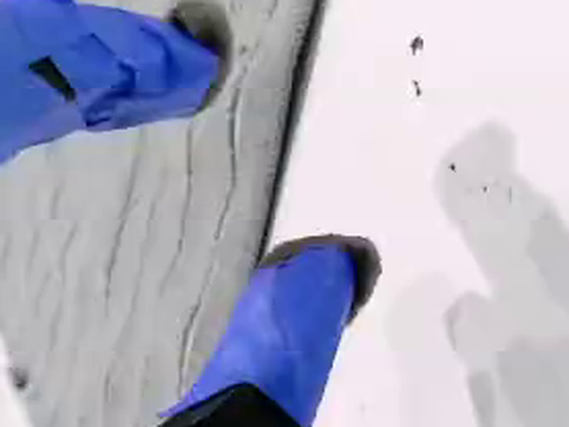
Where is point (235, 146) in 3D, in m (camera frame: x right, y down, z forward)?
(-0.011, -0.015, 0.207)

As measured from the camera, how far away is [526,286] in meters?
0.129

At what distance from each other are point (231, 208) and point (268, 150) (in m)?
0.019

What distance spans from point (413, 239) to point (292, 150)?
0.155 ft

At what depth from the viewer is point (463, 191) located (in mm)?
142

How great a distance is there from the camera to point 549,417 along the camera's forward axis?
0.406ft

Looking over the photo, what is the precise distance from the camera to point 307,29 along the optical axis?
190 mm

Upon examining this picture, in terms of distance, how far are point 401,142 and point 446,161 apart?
0.011 m

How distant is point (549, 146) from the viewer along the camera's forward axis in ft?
0.414

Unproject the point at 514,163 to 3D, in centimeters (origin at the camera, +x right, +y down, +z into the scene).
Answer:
(3.4, -0.7, 13.3)

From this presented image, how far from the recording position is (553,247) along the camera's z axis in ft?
0.411

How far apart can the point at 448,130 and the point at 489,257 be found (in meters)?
0.022

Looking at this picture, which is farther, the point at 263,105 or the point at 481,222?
the point at 263,105

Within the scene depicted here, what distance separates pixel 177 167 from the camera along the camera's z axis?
0.776 feet

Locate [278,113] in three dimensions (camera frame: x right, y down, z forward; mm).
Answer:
(-1, -21, 194)

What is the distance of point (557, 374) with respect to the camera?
123mm

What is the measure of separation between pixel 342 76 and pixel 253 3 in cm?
4.4

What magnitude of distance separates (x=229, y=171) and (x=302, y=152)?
0.109 feet

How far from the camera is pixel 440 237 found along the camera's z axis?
5.62 inches
